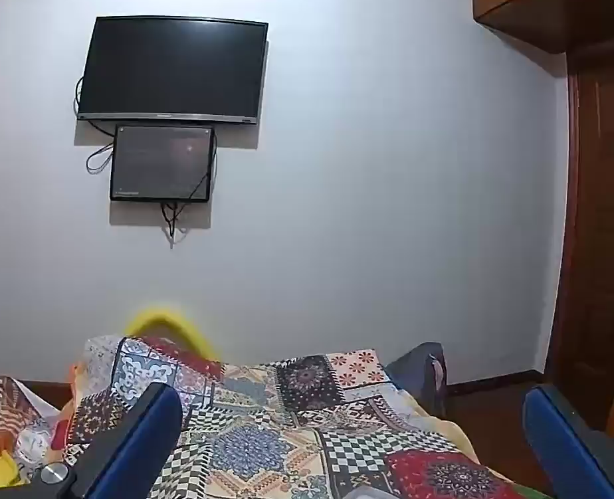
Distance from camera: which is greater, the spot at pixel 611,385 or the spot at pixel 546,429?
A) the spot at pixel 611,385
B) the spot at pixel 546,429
A)
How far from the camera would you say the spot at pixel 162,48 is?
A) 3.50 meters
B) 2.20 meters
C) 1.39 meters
C)
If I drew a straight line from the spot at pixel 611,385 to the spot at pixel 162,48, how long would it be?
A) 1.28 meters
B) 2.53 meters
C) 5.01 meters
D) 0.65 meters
B)
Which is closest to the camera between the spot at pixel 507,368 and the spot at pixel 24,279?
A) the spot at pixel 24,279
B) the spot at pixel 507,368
A)
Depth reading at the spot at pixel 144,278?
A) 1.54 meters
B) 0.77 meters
A)
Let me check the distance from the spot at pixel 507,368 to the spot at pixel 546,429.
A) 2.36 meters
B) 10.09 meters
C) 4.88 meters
A)
